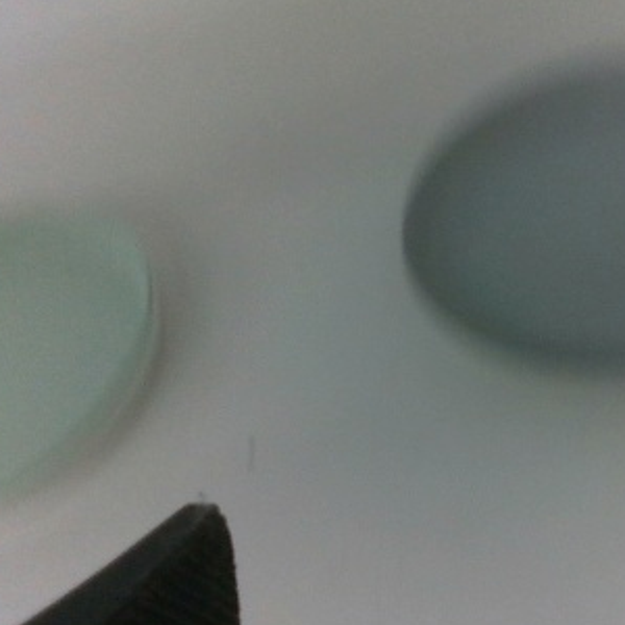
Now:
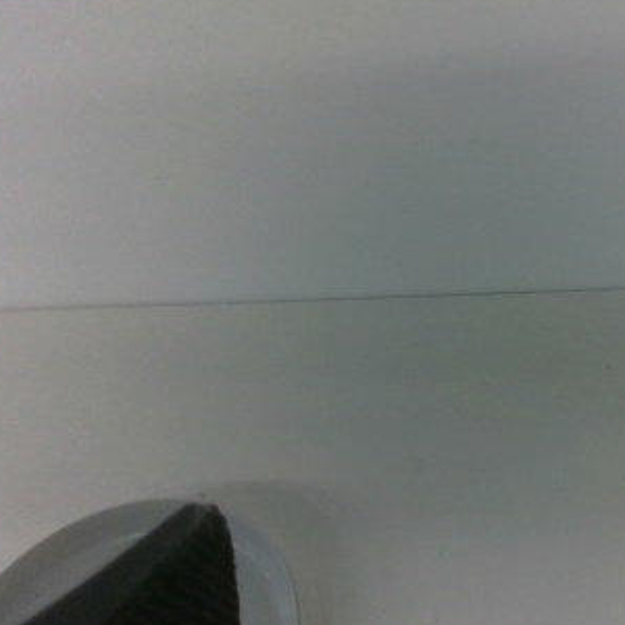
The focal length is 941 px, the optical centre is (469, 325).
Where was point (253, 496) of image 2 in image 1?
[110, 155]
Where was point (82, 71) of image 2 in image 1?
out of view
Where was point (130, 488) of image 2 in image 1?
out of view
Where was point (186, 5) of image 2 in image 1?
out of view
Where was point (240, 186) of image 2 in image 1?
out of view
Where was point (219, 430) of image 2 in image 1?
[65, 106]
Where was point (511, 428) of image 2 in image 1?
[373, 28]
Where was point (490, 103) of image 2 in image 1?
out of view
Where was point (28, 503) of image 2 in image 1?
out of view
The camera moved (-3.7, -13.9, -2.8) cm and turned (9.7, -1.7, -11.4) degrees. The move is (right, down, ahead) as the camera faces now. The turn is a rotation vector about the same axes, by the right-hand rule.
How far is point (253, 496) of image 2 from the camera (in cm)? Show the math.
In image 1: (110, 155)
Lens distortion: small
Corrected for the turn = (110, 155) rotated by (-9.7, 1.7, 11.4) degrees = (173, 254)
Parallax in y = 254 - 496 = -242 px
Pixels from centre = 254 - 325 = -71 px
Depth = (focal length × move down - pixels from centre × move ahead) / parallax = (941 × (-13.9) - (-71) × (-2.8)) / (-242) = (-13079.9 - 198.8) / (-242) = -13278.7 / (-242) = 54.9 cm
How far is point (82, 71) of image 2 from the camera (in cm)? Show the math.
In image 1: out of view, so can't triangulate
Estimated depth ≈ 56.2 cm
